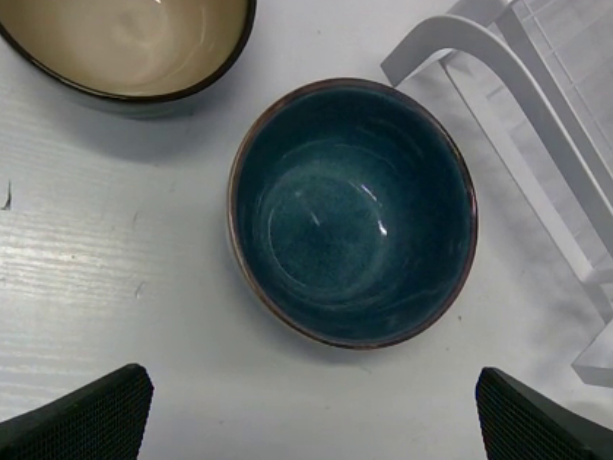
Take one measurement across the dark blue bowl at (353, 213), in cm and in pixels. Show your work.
Real size ≈ 13.9 cm
Edges: (353, 79), (353, 348)
Size in the image = 348 − 79 = 269 px
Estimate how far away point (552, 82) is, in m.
0.283
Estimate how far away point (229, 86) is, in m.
0.338
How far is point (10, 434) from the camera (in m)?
0.096
